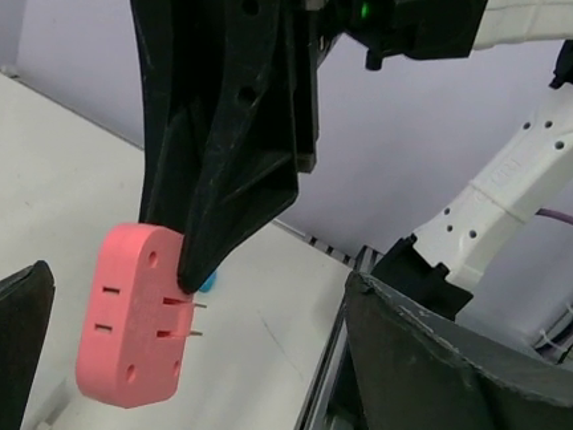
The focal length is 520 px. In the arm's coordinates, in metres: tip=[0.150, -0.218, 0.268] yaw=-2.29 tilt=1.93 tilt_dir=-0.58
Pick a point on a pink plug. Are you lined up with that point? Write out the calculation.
Pink plug: at (138, 317)
Where the gripper would land if lowered vertically: (143, 407)
Offset right in the image ≈ -0.010 m
Offset up in the image ≈ 0.016 m
Image right, in the arm's axes = (cos(yaw), sin(yaw)) = (cos(-2.29), sin(-2.29)) = (-0.659, -0.752)
Image up, in the arm's axes = (-sin(yaw), cos(yaw)) = (0.752, -0.659)
Move = offset right × image right + offset up × image up = -0.010 × (-0.659, -0.752) + 0.016 × (0.752, -0.659) = (0.019, -0.003) m
New position = tip + move = (0.150, -0.218) + (0.019, -0.003) = (0.169, -0.221) m
Distance to move = √(0.019² + (-0.003)²) = 0.019 m
Lined up (within 0.02 m)? 0.019 < 0.02, so yes
